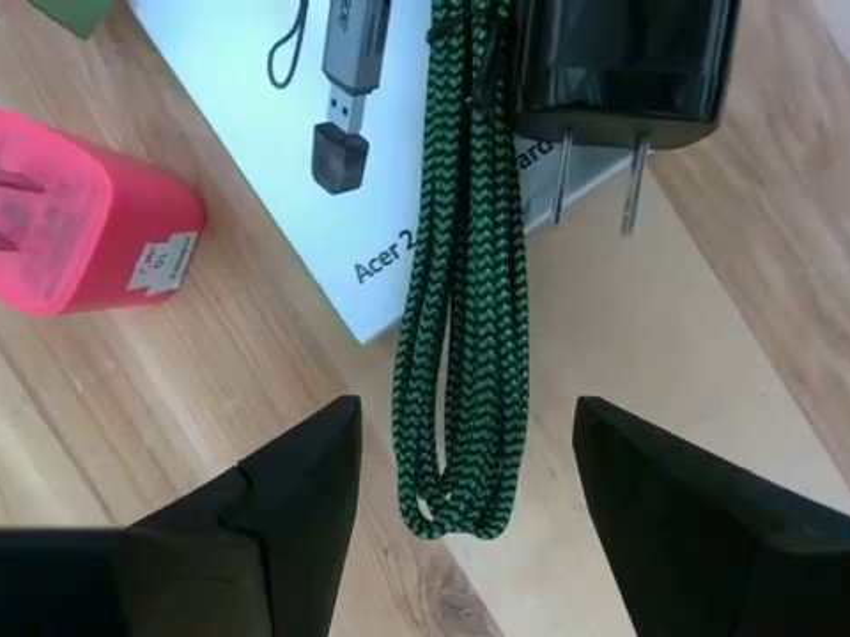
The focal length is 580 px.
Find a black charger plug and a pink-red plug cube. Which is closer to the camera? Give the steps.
Black charger plug: pixel (627, 64), depth ≈ 8.4 cm
Pink-red plug cube: pixel (61, 211), depth ≈ 10.7 cm
Compare the depths: 8.4 < 10.7
Answer: black charger plug
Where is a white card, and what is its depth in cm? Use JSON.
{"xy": [293, 195], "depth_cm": 12.3}
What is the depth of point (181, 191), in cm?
13.5
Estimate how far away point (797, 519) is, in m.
0.061
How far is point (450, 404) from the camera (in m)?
0.114
